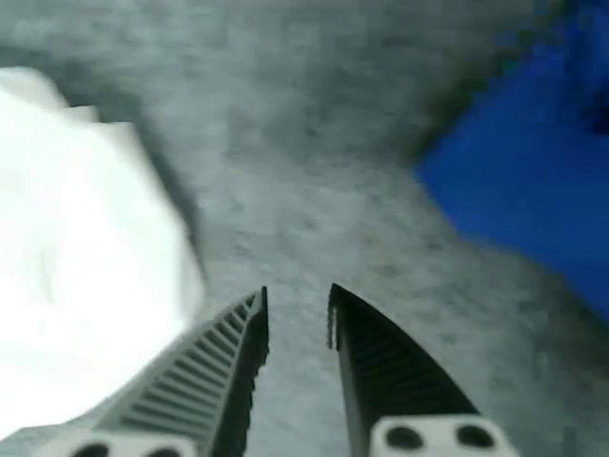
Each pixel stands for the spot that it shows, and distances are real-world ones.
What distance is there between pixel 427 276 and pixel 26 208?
0.159 m

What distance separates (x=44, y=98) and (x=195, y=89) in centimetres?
4.9

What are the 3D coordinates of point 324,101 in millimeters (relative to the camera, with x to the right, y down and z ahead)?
(8, -47, 157)

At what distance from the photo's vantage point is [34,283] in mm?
166

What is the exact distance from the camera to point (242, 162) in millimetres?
165

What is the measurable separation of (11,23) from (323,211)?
12.8 cm

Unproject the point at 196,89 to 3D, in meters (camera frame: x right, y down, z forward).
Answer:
(-0.038, -0.050, 0.155)

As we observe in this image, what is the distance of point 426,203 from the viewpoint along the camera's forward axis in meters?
0.173

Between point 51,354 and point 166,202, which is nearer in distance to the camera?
point 166,202

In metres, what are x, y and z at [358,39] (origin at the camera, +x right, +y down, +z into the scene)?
(0.019, -0.066, 0.149)

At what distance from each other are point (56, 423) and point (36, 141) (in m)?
0.132

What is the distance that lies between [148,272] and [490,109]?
0.459ft

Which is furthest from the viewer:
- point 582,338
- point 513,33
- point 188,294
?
point 582,338

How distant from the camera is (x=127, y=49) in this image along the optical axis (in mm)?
149

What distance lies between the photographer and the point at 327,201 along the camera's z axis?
171mm

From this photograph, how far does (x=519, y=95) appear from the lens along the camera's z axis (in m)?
0.152

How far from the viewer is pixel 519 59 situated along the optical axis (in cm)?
15.2

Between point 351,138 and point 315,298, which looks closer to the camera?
point 351,138

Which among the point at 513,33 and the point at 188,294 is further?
the point at 188,294

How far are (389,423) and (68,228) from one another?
133 mm

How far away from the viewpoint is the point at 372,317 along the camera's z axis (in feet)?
0.386

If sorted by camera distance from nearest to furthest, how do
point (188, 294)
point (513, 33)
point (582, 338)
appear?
point (513, 33) < point (188, 294) < point (582, 338)

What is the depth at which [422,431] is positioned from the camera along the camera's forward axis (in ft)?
0.243
